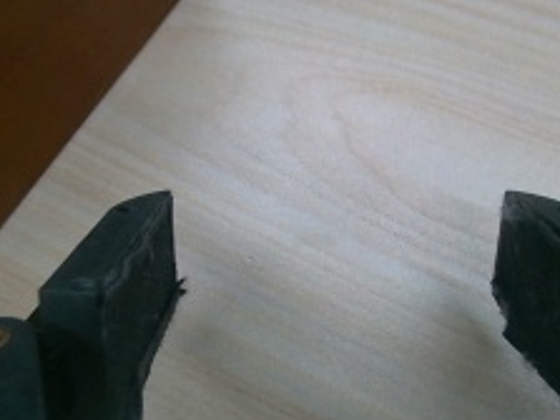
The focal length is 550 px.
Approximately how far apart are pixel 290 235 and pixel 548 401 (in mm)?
61

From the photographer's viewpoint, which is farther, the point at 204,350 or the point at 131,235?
the point at 204,350

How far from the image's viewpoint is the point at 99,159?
132 millimetres

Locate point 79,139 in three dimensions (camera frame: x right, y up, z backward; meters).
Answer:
(-0.050, 0.017, -0.135)

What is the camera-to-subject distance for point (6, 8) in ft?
0.33

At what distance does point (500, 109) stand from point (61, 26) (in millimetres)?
104

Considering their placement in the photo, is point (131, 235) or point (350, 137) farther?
point (350, 137)

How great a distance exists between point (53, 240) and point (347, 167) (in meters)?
0.07

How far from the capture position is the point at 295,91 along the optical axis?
138mm

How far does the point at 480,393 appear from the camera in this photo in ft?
0.35

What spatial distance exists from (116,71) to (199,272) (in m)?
0.06

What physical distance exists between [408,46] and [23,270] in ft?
0.36

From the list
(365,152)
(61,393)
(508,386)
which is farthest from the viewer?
(365,152)

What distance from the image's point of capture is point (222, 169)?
130 millimetres

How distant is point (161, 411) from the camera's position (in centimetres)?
10.8

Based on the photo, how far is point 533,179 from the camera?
0.12 metres

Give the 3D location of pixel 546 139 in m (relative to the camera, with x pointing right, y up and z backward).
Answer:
(0.064, 0.017, -0.129)

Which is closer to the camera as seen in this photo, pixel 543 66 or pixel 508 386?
pixel 508 386

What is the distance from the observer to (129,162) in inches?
5.18

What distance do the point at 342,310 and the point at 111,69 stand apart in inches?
3.26

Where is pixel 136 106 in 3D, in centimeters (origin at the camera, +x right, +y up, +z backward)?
(-3.6, 2.6, -13.8)

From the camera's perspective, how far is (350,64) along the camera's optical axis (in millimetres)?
141

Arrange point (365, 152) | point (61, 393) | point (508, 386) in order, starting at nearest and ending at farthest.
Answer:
1. point (61, 393)
2. point (508, 386)
3. point (365, 152)
